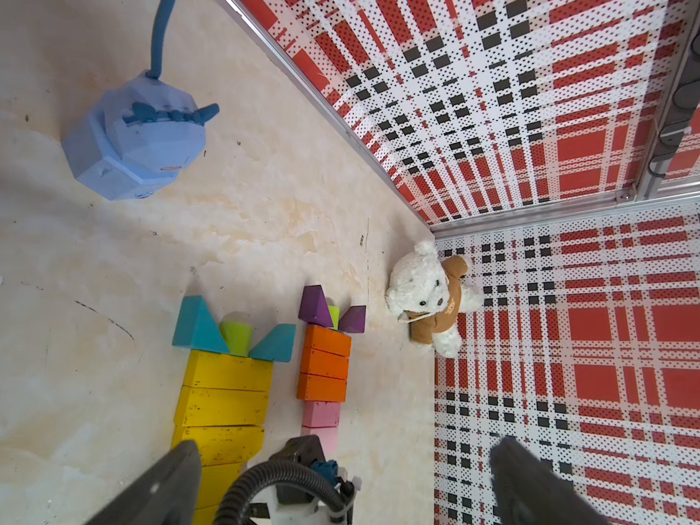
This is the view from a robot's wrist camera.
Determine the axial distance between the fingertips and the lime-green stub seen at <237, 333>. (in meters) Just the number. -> 0.198
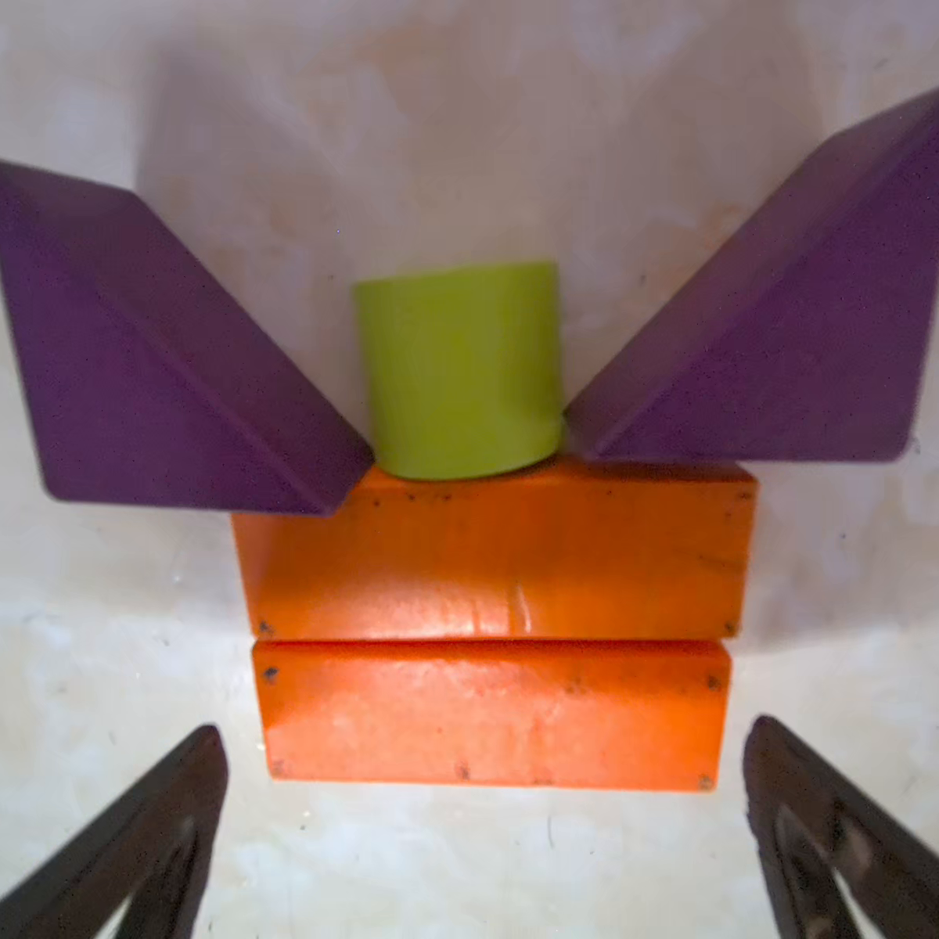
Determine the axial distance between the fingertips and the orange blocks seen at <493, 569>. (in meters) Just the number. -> 0.012
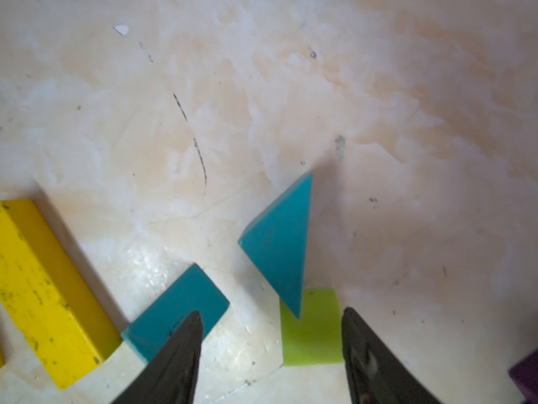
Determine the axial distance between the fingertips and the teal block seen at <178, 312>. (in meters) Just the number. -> 0.012
